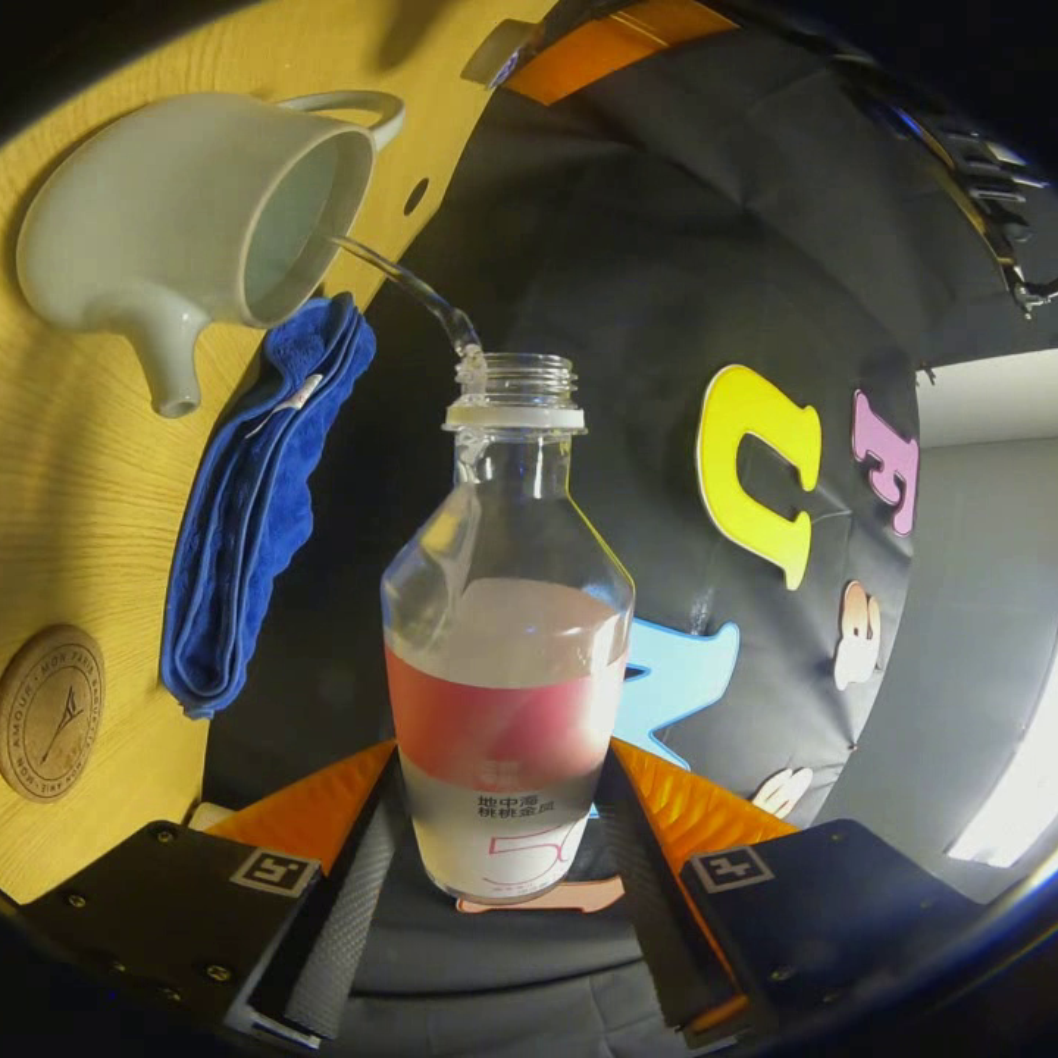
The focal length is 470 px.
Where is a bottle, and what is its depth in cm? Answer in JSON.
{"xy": [506, 589], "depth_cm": 8.6}
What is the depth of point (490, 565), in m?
0.09
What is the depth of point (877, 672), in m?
0.76
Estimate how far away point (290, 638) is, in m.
0.42
